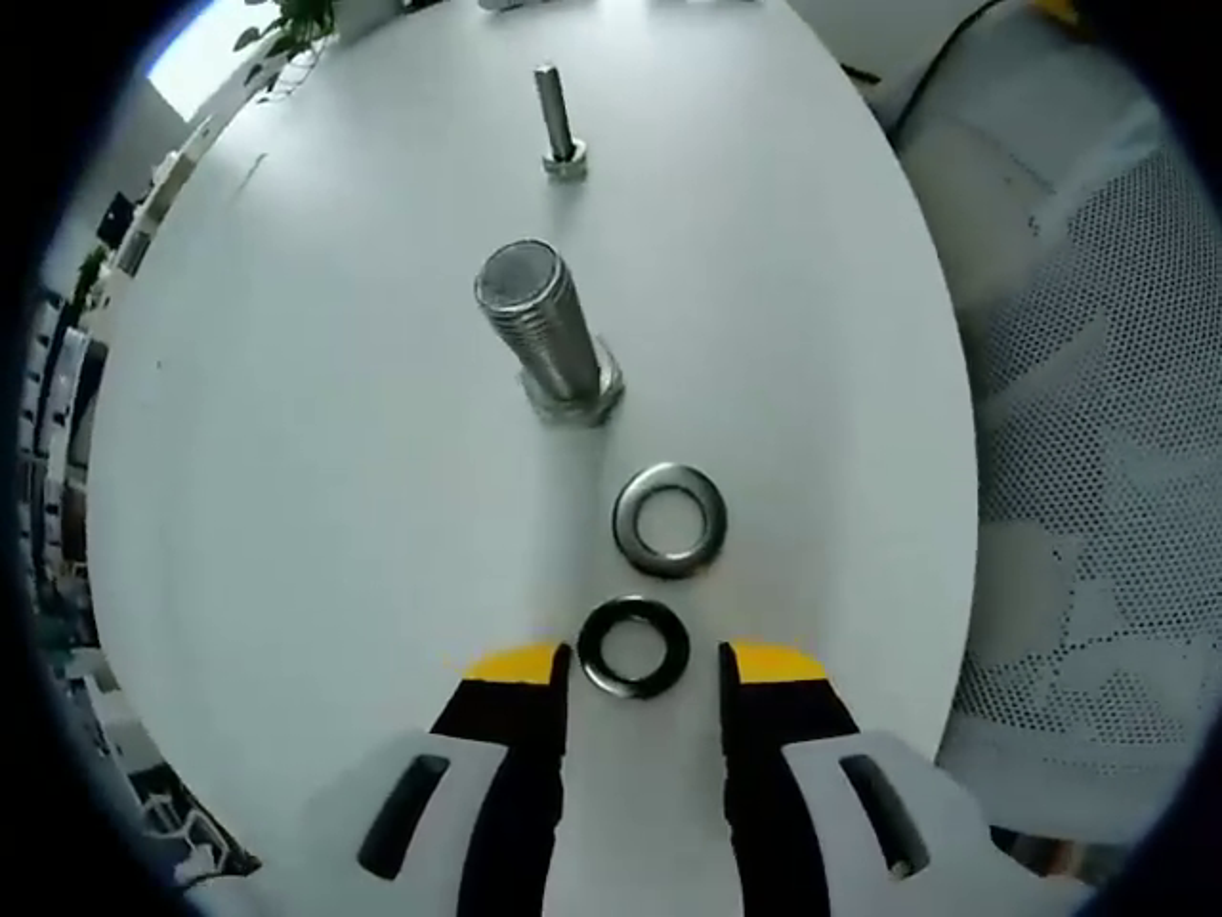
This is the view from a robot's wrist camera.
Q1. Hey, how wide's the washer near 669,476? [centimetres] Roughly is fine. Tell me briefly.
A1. Around 4 centimetres across.

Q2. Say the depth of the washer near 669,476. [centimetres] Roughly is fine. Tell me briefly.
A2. I'd estimate 13 centimetres.

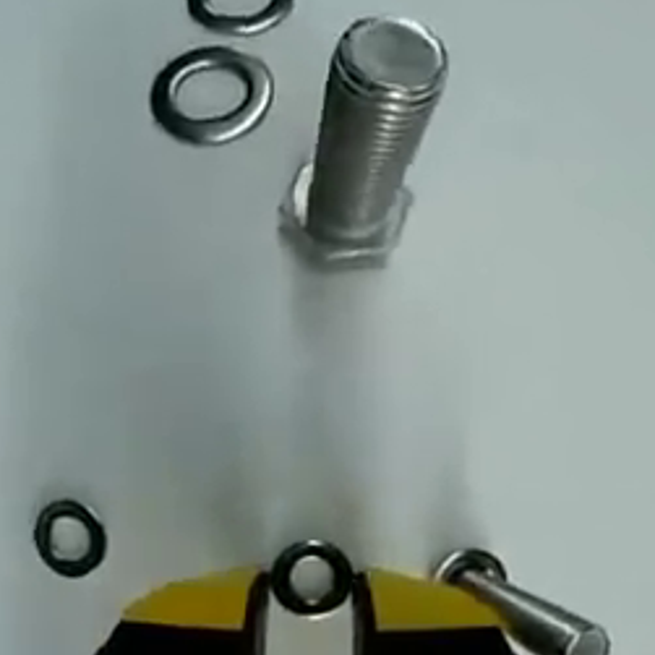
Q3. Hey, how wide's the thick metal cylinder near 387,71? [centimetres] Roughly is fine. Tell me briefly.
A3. Around 2 centimetres across.

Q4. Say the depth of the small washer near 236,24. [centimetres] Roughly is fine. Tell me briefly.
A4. I'd estimate 16 centimetres.

